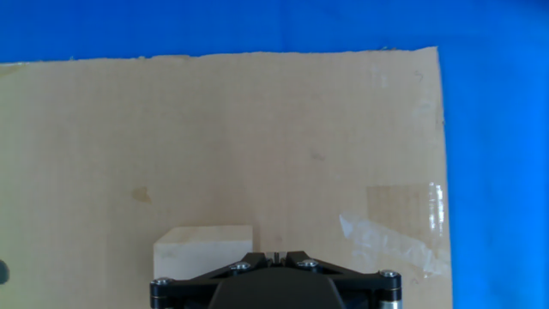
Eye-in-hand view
Based on this photo, what's the distance between the spot at pixel x=471, y=123 and the spot at pixel x=263, y=96? Use centimetres. Approximately 16.9 centimeters.
For this image, determine the depth of the spot at pixel x=471, y=123. Use centimetres. The spot at pixel x=471, y=123 sits about 31.4 centimeters away.
Depth estimate for the spot at pixel x=451, y=104, please. Use centimetres. 31.3 centimeters or so.
Depth estimate for the spot at pixel x=95, y=194, please. Use centimetres. That's 29.2 centimeters.
